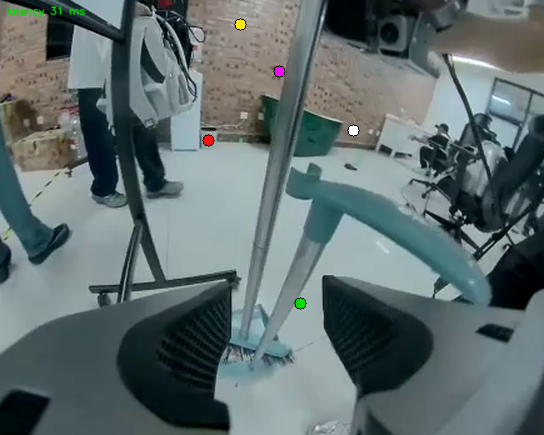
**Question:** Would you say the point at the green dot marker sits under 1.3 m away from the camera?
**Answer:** Yes.

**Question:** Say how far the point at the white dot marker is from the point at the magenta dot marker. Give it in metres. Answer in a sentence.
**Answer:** They're about 1.68 m apart.

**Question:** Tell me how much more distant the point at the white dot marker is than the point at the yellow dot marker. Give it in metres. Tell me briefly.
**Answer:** Just about 1.49 m.

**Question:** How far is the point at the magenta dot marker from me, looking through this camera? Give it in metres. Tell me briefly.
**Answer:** Looks like 1.87 m.

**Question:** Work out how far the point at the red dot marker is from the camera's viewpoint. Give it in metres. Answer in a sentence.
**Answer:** The camera is 1.84 m from the point at the red dot marker.

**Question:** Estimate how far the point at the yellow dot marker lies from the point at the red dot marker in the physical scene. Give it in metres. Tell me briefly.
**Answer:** Roughly 1.36 m.

